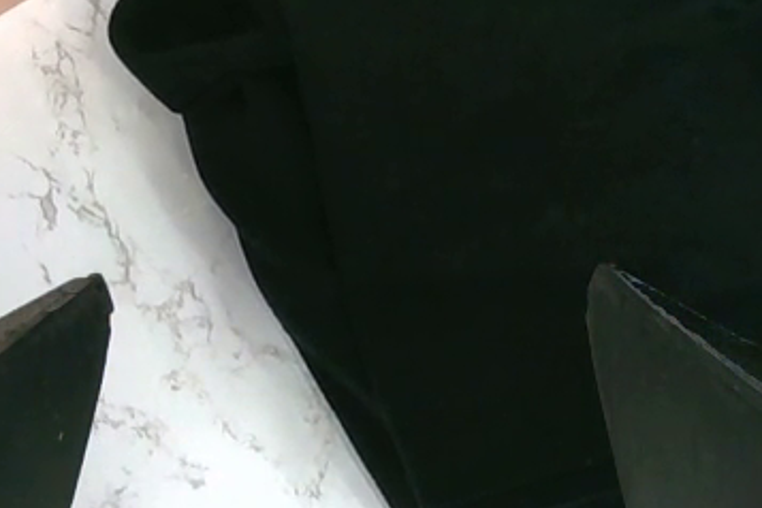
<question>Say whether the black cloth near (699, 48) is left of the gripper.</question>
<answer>No.</answer>
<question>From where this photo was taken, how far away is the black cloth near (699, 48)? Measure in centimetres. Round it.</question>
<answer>It's 23 centimetres away.</answer>
